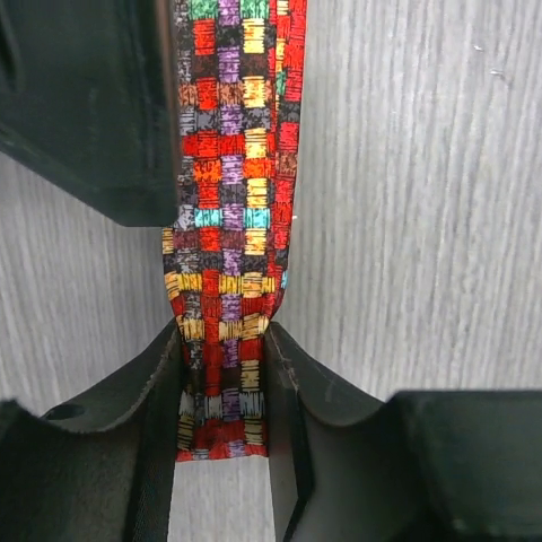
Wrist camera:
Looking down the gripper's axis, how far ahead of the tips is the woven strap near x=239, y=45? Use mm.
39

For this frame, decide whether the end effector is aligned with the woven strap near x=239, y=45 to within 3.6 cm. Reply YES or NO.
NO.

